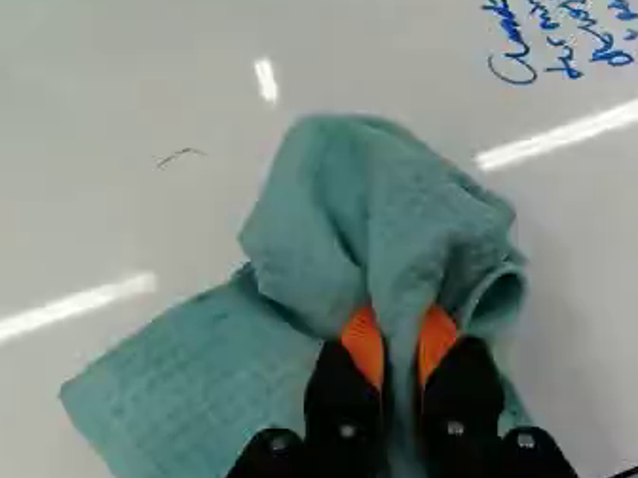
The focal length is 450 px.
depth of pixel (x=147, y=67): As far as I can tell, pixel (x=147, y=67) is 301 millimeters from the camera.
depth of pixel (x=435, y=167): As far as I can tell, pixel (x=435, y=167) is 152 millimeters from the camera.
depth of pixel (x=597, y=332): As far as I can tell, pixel (x=597, y=332) is 184 millimeters from the camera.
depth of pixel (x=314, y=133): As far as I can tell, pixel (x=314, y=133) is 169 millimeters from the camera.
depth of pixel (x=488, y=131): As far as I can tell, pixel (x=488, y=131) is 230 millimeters from the camera.
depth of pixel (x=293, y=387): As far as I can tell, pixel (x=293, y=387) is 164 millimeters from the camera.
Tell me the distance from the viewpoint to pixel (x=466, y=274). The distance between the lens and pixel (x=466, y=274) is 147 millimeters.
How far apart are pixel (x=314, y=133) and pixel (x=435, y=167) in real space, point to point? The vector from pixel (x=314, y=133) to pixel (x=435, y=167) has a length of 47 millimeters.
